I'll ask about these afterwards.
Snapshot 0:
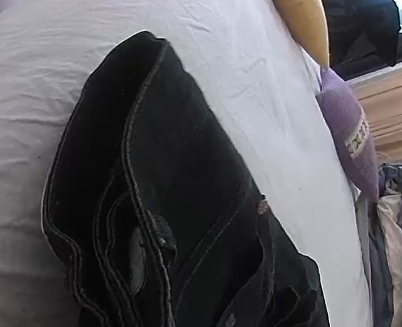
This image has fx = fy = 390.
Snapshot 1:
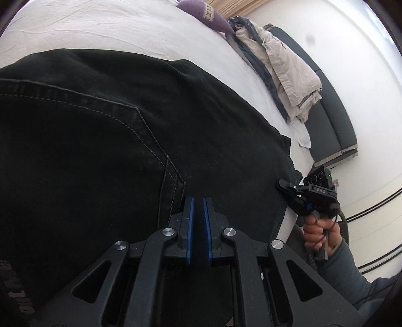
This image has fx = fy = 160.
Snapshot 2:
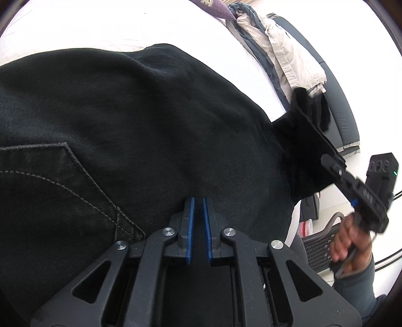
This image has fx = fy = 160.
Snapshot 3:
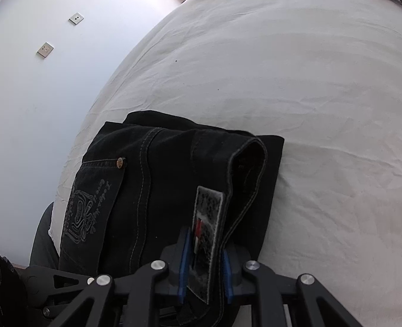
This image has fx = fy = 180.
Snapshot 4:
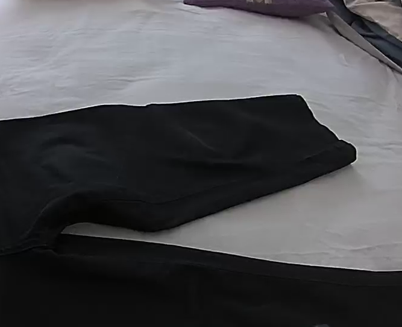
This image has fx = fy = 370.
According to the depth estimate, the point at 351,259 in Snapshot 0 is 1.011 m from the camera.
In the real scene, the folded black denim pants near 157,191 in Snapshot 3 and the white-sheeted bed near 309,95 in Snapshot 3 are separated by 0.165 m, point to point.
